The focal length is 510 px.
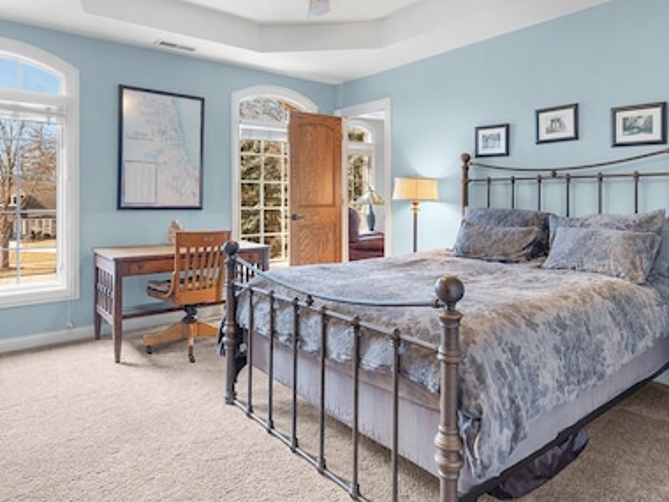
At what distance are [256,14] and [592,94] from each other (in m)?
2.86

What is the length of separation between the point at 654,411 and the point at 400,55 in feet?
11.7

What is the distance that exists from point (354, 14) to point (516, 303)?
3.29 meters

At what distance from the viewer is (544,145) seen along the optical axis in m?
4.00

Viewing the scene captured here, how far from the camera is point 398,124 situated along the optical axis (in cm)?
526

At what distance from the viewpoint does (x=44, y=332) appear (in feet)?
14.0

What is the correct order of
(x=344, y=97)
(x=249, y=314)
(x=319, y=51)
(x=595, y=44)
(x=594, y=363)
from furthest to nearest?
1. (x=344, y=97)
2. (x=319, y=51)
3. (x=595, y=44)
4. (x=249, y=314)
5. (x=594, y=363)

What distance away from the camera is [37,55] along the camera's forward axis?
13.2 feet

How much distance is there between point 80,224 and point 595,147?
4.20 meters

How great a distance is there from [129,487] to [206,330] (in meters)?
2.00

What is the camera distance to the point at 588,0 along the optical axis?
3.51 m

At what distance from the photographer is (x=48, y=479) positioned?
2259 millimetres

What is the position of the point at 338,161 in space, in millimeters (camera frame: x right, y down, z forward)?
(52, -1043, 5776)

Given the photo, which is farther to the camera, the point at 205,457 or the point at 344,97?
the point at 344,97

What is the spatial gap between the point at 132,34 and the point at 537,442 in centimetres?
417

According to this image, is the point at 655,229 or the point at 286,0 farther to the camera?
the point at 286,0

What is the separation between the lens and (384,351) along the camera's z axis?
6.48ft

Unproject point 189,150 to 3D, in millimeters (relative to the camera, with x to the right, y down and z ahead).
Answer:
(-1414, -987, 4902)

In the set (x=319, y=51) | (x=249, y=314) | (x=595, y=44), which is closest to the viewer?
(x=249, y=314)

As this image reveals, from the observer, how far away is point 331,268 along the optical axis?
3.15 m

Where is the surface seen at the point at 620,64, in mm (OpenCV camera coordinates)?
(2026, -1327, 3505)

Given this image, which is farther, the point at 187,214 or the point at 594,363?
the point at 187,214

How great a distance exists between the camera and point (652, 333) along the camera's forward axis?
8.92 ft
